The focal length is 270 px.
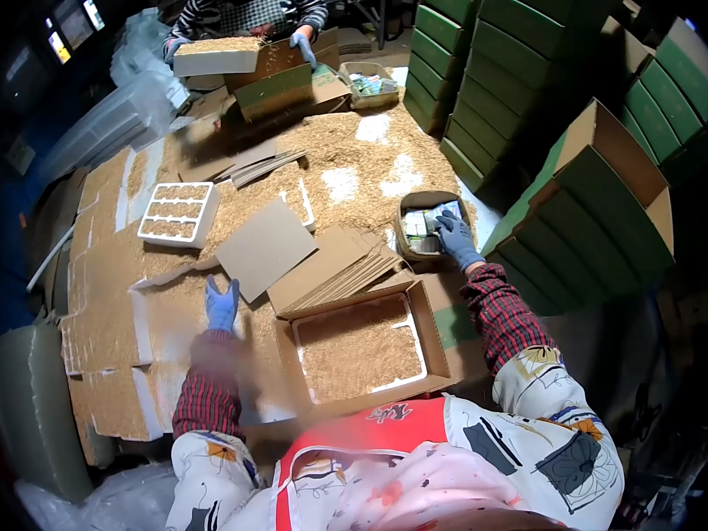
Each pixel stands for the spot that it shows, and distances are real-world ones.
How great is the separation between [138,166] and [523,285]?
4.843 feet

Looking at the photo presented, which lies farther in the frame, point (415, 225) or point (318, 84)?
point (318, 84)

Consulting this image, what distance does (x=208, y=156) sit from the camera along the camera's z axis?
797 mm

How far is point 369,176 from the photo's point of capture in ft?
2.662

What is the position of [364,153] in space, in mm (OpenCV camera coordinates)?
(34, -360, 819)

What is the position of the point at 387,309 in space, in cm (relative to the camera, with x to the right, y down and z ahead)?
(6.6, 8.7, 53.4)

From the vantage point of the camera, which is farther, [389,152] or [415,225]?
[389,152]

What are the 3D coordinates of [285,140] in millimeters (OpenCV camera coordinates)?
(-226, -411, 804)

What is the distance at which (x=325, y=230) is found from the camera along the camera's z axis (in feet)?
2.423

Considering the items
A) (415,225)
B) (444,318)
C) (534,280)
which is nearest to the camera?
(534,280)

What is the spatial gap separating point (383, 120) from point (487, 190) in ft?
1.486

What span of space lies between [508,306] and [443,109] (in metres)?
0.623

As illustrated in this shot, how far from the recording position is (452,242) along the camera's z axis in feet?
1.780

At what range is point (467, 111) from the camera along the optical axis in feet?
1.999

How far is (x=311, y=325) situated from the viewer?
535 millimetres

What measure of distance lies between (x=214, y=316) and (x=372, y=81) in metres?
1.003

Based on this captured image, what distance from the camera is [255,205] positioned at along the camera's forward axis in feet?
2.339

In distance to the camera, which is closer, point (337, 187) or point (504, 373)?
point (504, 373)

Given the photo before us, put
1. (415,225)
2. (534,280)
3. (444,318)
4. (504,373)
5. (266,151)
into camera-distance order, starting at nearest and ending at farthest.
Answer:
(504,373) → (534,280) → (444,318) → (415,225) → (266,151)

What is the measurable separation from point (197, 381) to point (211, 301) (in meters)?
0.198

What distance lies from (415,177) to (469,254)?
0.404m

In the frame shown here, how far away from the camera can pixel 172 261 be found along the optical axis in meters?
0.654

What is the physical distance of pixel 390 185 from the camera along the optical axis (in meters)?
0.813
